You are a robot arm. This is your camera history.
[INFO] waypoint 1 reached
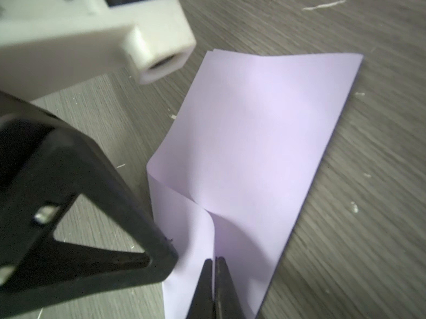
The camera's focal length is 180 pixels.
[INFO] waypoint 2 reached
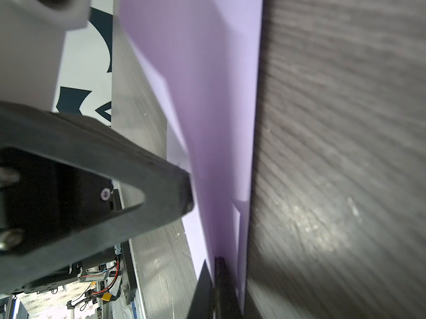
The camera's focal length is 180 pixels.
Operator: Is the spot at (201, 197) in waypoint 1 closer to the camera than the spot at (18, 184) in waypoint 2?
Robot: no
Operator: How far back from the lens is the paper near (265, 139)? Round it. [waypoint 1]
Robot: around 10 cm
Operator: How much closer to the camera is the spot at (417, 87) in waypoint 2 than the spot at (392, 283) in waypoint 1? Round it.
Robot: 3 cm
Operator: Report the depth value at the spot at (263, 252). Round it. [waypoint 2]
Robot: around 7 cm
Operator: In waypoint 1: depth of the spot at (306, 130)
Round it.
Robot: around 10 cm
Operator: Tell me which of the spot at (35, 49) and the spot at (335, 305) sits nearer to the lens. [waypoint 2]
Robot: the spot at (335, 305)
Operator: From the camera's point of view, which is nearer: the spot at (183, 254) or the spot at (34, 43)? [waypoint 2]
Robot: the spot at (34, 43)
